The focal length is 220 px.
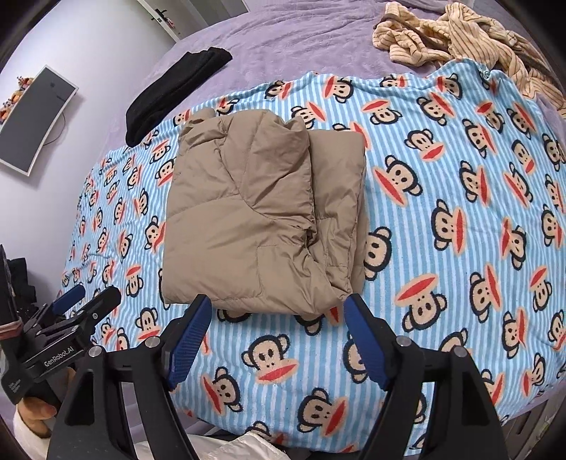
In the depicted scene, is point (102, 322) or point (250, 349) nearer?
point (250, 349)

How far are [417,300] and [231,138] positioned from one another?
34.4cm

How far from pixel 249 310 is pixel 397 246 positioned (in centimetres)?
22.5

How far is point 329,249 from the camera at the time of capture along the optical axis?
231 millimetres

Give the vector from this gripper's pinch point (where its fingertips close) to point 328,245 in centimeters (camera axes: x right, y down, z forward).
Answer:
(5.5, -3.2, 10.4)

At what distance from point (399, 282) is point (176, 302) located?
12.18 inches

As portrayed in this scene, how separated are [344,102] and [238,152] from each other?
0.982 ft

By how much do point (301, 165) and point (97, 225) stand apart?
2.293ft

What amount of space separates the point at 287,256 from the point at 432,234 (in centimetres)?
22.8

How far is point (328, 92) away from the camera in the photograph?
39.8 centimetres

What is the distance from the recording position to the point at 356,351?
259mm

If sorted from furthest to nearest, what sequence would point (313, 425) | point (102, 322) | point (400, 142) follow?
point (102, 322) → point (400, 142) → point (313, 425)

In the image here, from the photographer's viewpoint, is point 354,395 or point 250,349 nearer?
point 354,395

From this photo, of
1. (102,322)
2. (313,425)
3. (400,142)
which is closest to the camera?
(313,425)

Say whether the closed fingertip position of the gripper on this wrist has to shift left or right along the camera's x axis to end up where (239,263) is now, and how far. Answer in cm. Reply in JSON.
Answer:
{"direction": "left", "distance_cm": 4.2}

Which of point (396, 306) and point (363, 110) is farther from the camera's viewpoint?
point (363, 110)

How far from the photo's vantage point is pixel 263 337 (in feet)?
0.98

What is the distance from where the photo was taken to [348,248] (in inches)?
8.94

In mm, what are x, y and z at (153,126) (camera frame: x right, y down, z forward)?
(-419, -388, 570)

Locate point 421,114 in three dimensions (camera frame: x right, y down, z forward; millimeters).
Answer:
(293, -258, 310)

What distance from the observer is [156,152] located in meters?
0.51

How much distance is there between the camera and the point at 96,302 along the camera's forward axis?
12.9 centimetres

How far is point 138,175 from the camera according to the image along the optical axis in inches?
19.96

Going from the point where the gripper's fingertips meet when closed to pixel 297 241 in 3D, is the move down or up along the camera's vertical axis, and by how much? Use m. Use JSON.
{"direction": "up", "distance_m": 0.037}

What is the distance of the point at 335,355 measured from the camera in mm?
264

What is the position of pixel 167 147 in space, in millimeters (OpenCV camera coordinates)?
(-305, -259, 504)

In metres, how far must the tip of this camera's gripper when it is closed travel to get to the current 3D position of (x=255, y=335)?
0.21
